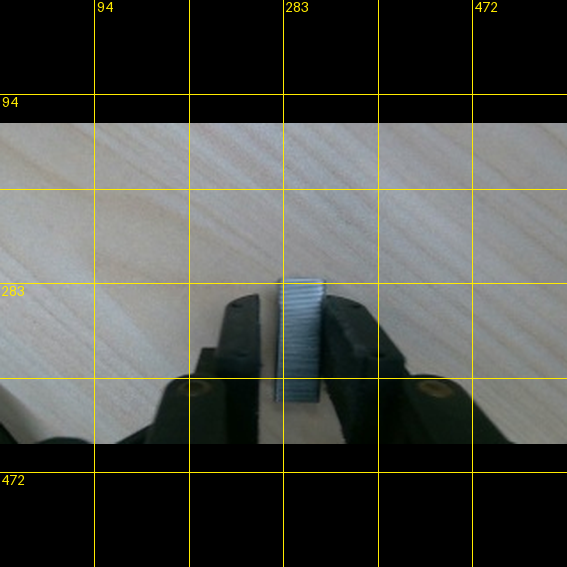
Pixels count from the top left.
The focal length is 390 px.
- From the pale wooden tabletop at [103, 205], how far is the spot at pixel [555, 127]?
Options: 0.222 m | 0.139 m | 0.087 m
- 0.139 m
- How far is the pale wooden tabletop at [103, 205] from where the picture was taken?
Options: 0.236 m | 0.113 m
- 0.113 m
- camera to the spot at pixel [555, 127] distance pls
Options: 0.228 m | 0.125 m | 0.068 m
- 0.125 m
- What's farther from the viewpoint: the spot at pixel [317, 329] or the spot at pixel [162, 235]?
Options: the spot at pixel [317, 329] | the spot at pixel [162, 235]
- the spot at pixel [162, 235]
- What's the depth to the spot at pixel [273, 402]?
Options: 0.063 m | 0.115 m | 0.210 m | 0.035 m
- 0.115 m
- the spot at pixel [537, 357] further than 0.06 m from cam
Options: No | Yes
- Yes
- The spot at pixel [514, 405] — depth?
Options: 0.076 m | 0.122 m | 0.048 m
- 0.122 m
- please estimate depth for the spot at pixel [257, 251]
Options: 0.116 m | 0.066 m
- 0.116 m
